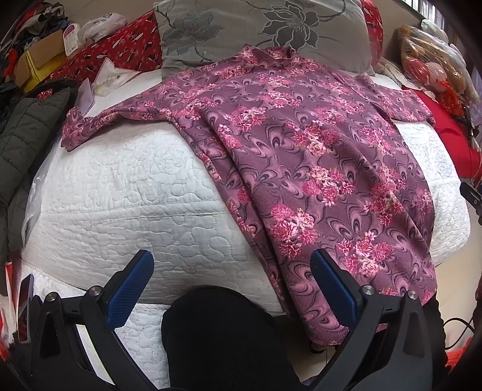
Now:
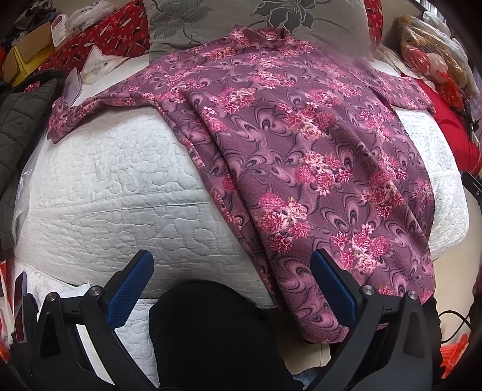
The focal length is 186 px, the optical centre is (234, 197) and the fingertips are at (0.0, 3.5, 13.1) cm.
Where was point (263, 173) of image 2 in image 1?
[274, 186]
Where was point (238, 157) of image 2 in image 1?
[252, 171]
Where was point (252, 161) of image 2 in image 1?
[265, 175]
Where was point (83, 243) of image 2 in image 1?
[98, 248]
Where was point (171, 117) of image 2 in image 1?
[188, 133]
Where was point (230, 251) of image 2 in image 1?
[243, 258]
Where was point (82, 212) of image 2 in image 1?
[99, 219]
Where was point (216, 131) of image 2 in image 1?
[232, 148]
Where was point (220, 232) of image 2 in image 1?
[235, 239]
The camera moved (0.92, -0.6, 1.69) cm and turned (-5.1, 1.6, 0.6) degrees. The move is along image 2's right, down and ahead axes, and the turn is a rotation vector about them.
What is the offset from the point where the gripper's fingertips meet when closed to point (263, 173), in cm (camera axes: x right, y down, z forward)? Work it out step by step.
Same point in image 1: (274, 186)
Lens distortion: small
Without the rotation = (274, 186) rotated by (5.1, -1.6, -0.6) degrees = (269, 169)
Disparity in x = 269 - 263 = 6 px, too small to triangulate
Depth ≈ 17.2 cm
Right of the camera = (x - centre x) × depth / focal length = (263 - 234) × 17.2 / 186 = 2.7 cm
Down from the camera = (y - centre y) × depth / focal length = (173 - 197) × 17.2 / 186 = -2.2 cm
From the fingertips = (right, down, depth) - fingertips = (2.7, -2.2, 17.2) - (0.0, 3.5, 13.1) = (2.7, -5.7, 4.1) cm
Between the fingers? no
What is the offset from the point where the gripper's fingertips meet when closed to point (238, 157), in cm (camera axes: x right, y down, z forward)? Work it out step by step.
Same point in image 1: (252, 171)
Lens distortion: small
Without the rotation = (252, 171) rotated by (5.1, -1.6, -0.6) degrees = (247, 154)
Disparity in x = 247 - 238 = 9 px, too small to triangulate
Depth ≈ 17.5 cm
Right of the camera ≈ 0.3 cm
Down from the camera ≈ -3.9 cm
From the fingertips = (right, down, depth) - fingertips = (0.3, -3.9, 17.5) - (0.0, 3.5, 13.1) = (0.3, -7.4, 4.4) cm
Between the fingers? no
